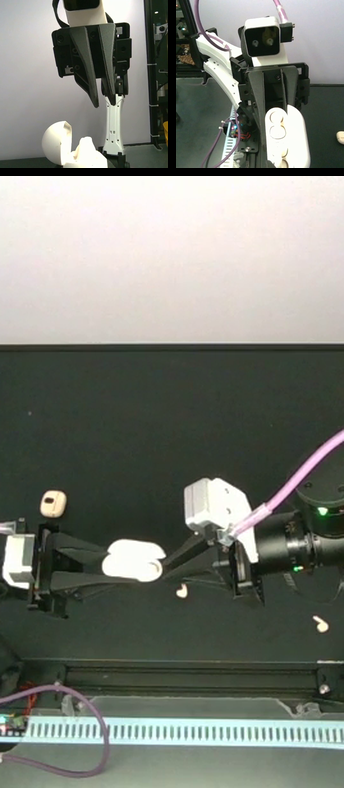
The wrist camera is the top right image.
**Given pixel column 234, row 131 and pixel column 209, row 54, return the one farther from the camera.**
The farther one is pixel column 234, row 131.

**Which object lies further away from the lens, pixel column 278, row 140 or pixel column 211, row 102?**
That would be pixel column 211, row 102.

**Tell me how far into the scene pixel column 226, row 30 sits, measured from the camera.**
Close to 25.3 inches.

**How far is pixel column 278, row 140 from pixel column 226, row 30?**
Around 23.8 inches.

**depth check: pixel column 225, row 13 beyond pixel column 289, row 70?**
yes

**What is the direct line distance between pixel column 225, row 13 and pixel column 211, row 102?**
14.9 inches or so.

